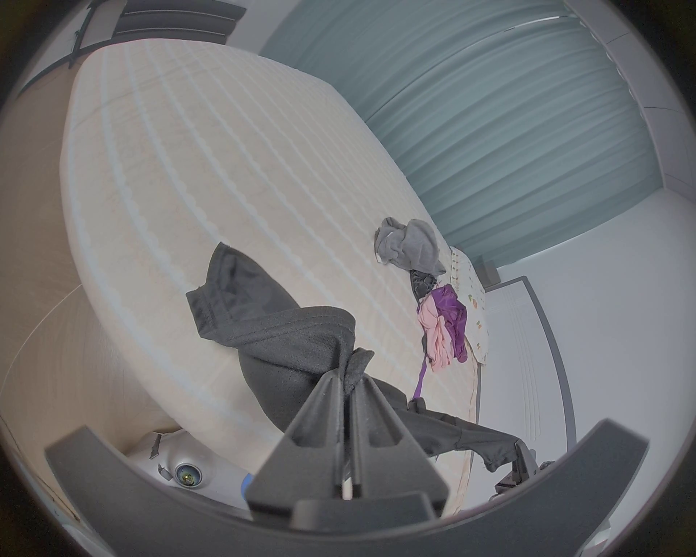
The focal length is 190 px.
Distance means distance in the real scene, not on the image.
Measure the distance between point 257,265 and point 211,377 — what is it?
156mm

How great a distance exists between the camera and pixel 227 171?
262 millimetres

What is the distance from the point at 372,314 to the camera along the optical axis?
1.313 ft

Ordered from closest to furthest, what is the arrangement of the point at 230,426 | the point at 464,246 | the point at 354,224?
the point at 230,426 → the point at 354,224 → the point at 464,246

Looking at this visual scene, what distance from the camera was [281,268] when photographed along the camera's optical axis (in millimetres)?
284

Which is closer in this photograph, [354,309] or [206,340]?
[206,340]

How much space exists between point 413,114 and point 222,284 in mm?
1703

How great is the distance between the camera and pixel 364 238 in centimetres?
48.3

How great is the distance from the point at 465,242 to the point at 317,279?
164.5 centimetres

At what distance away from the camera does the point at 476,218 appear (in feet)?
4.388

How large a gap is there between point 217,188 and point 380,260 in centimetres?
39.3

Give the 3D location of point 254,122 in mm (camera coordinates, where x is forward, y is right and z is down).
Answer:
(340, -223, -372)

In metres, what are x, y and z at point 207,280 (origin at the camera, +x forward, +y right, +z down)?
(0.196, -0.171, 0.002)

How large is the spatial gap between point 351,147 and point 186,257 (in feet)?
2.386

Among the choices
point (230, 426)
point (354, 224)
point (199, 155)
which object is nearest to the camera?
point (230, 426)

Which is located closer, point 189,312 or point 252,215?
point 189,312

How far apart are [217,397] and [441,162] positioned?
1735 millimetres

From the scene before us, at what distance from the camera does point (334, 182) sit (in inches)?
18.88

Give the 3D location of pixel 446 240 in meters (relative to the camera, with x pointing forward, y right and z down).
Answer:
(1.570, 0.896, -0.341)

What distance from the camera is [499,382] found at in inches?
27.21

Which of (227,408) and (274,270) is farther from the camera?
(274,270)

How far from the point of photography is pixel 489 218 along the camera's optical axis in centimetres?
128.3

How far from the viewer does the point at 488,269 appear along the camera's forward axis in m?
1.398
